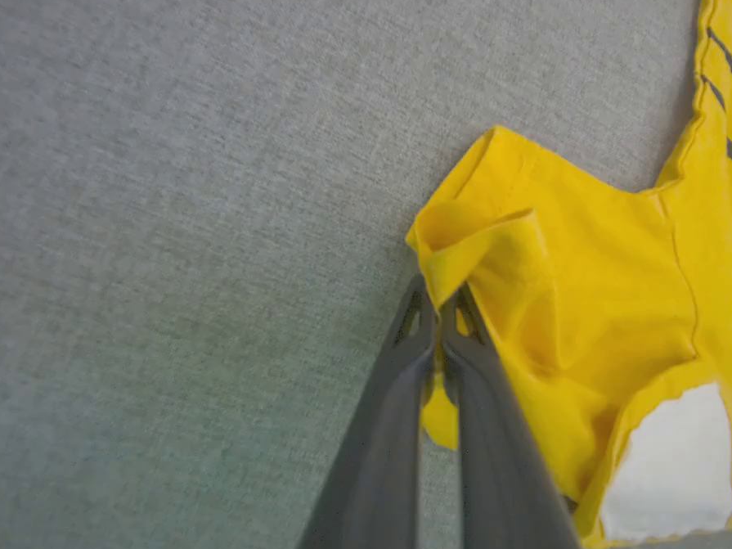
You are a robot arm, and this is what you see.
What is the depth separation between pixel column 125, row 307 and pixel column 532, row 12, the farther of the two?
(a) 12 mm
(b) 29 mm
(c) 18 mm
(b) 29 mm
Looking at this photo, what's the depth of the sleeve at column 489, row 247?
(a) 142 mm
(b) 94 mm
(b) 94 mm
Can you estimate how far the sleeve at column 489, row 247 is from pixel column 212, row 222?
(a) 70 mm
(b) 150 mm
(a) 70 mm
